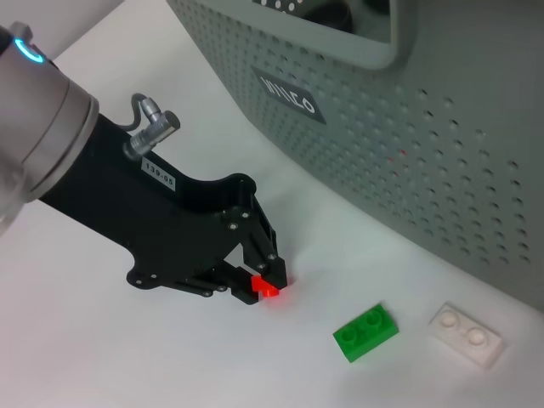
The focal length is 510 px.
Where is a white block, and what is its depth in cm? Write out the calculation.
Pixel: (469, 337)
Edge pixels: (456, 350), (475, 322)
Size in the image = √((475 − 456)² + (350 − 322)²) = 34 px
True size ≈ 1.7 cm
Distance from the camera = focal length × true size / size in the image = 510 × 1.7 / 34 = 25.5 cm
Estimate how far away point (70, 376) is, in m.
0.353
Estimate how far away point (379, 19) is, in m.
0.431
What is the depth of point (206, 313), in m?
0.334
